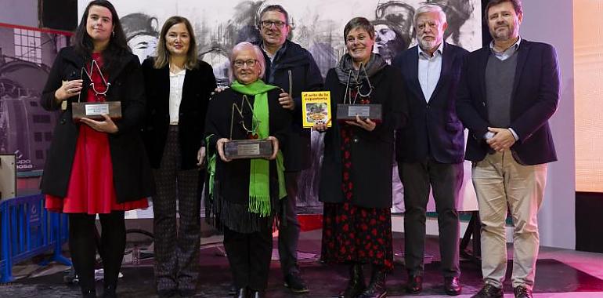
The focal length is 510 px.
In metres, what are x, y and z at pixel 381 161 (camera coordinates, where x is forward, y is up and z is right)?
(2.89, -0.07, 0.45)

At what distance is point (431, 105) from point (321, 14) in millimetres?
1351

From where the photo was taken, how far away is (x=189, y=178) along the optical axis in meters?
3.12

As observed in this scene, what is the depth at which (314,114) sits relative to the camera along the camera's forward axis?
2.79 metres

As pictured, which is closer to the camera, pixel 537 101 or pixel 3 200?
pixel 537 101

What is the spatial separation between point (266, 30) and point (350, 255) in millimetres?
1490

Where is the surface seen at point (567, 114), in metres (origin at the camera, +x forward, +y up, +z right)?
(4.74, 0.32, 2.46)

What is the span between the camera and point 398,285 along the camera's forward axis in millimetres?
3416

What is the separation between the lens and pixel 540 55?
9.19ft

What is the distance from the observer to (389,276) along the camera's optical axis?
364cm

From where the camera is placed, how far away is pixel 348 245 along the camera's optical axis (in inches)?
115

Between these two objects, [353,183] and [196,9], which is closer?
[353,183]

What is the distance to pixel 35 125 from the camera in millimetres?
4328

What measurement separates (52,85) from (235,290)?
1536 millimetres

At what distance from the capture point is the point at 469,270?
3820 mm

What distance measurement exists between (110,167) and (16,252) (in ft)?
5.17

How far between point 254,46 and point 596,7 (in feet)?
11.3

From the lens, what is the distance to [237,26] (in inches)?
157

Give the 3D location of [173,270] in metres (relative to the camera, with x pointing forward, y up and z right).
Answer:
(3.16, -0.75, -0.79)

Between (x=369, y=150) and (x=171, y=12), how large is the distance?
2050 mm

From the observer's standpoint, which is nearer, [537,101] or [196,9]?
[537,101]
